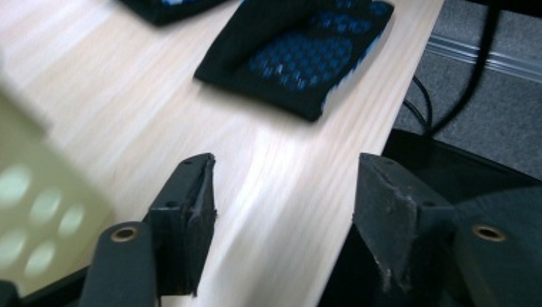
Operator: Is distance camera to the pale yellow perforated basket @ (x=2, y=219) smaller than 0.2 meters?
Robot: Yes
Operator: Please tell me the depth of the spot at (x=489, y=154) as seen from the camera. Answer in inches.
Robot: 36.8
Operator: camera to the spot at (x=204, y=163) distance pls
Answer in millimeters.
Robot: 92
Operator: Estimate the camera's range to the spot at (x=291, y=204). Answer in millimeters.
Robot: 134
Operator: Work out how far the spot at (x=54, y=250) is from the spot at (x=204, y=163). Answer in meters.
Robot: 0.066
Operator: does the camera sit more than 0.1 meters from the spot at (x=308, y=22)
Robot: Yes
